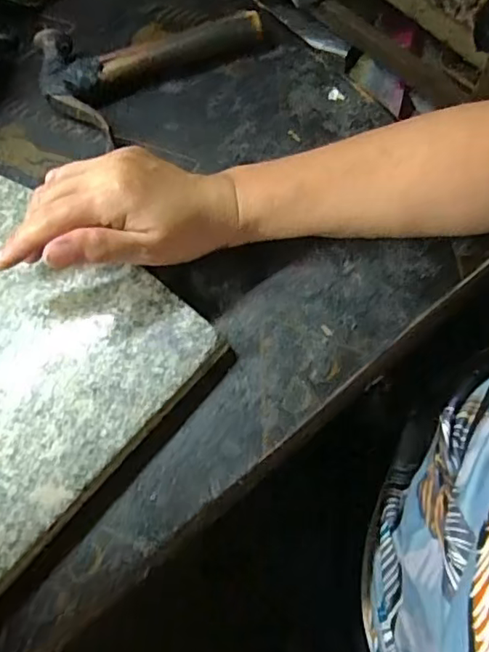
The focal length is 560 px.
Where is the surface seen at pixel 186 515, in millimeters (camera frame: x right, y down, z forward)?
(-30, 102, 335)

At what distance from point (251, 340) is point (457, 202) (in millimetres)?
159

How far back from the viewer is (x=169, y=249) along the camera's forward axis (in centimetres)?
33.0

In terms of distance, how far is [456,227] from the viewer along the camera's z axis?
34.8 cm

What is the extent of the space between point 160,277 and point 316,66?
0.23m

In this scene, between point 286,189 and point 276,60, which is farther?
point 276,60

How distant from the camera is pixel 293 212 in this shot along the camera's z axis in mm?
345

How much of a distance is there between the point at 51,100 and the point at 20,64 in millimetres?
67

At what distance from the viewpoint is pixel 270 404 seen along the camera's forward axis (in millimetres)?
350

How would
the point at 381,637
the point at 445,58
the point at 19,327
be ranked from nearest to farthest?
the point at 19,327
the point at 381,637
the point at 445,58

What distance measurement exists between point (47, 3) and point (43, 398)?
0.37 m

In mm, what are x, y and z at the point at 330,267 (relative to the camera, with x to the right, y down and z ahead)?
(59, -42, 374)

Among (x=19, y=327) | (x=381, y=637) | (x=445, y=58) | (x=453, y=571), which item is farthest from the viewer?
(x=445, y=58)

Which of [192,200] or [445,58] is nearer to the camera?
[192,200]

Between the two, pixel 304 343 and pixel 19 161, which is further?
pixel 19 161

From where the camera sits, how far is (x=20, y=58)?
0.47m

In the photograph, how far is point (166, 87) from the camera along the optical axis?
17.33 inches

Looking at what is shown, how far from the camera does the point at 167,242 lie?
327mm

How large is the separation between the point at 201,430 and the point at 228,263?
0.11m

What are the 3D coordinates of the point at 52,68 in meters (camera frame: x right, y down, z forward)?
(-0.152, -0.208, 0.433)

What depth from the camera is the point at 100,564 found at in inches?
13.17

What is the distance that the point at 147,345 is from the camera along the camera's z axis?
35.0cm

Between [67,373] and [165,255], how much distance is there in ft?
0.30
